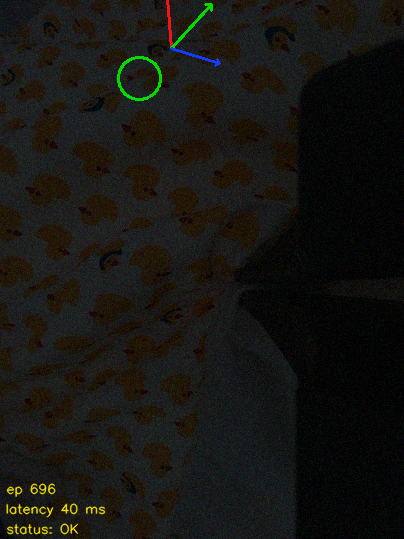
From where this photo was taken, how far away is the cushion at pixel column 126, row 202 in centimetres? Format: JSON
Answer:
{"answer_cm": 15.4}
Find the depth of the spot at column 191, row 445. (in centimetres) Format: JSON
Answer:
{"answer_cm": 16.0}
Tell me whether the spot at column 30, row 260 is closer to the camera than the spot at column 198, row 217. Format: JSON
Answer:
{"answer": false}
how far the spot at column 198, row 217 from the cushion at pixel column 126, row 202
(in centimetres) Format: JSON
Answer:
{"answer_cm": 4.2}
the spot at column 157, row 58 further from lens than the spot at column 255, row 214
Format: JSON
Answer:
{"answer": true}
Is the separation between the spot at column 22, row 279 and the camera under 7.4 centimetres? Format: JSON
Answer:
{"answer": false}
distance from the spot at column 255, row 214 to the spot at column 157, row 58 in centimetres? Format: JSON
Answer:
{"answer_cm": 11.2}
